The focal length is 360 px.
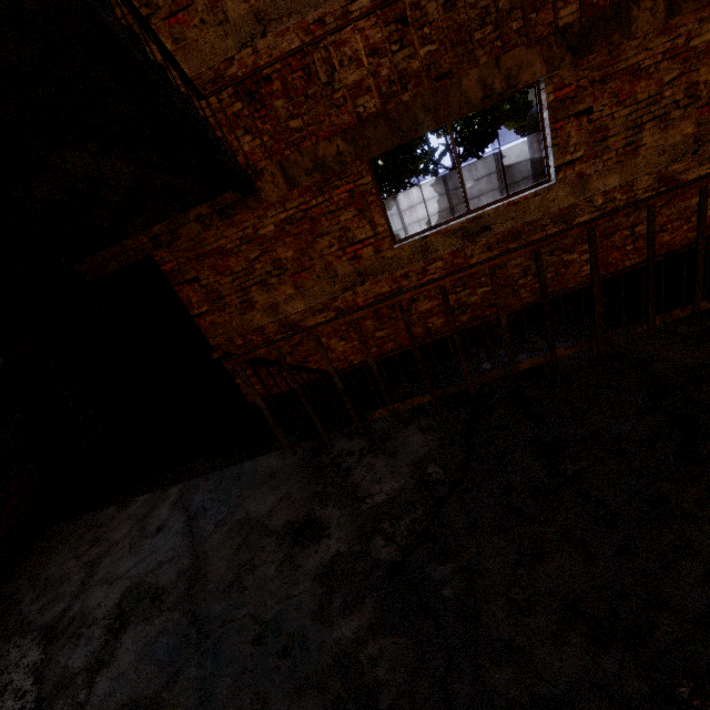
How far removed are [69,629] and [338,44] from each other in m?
6.25

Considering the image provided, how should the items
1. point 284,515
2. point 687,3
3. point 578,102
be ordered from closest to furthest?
point 284,515
point 687,3
point 578,102

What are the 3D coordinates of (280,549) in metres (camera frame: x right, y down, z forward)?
(-0.39, 1.00, 1.83)

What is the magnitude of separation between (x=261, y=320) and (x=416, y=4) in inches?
192

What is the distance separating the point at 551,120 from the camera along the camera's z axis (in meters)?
5.05

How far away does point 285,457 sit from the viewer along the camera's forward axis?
245 centimetres

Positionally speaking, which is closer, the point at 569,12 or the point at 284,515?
the point at 284,515

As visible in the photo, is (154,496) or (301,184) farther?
(301,184)

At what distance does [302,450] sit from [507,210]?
5.12 m

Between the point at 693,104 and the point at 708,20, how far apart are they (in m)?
0.92

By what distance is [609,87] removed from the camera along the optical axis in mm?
4887

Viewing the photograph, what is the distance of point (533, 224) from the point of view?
571 cm

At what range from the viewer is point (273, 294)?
20.1 feet

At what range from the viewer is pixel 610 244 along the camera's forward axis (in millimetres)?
5891

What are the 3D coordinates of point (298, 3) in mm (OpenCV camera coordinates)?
(-695, -4354, 4402)

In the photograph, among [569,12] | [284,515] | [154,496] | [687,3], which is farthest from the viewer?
[569,12]

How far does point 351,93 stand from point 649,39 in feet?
13.0

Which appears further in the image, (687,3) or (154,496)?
(687,3)

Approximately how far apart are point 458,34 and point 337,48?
157 cm

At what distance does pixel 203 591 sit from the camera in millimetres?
1790

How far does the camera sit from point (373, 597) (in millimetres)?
1459

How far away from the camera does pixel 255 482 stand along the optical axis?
235 centimetres

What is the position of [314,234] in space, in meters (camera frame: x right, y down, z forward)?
(-0.65, -1.93, 5.69)
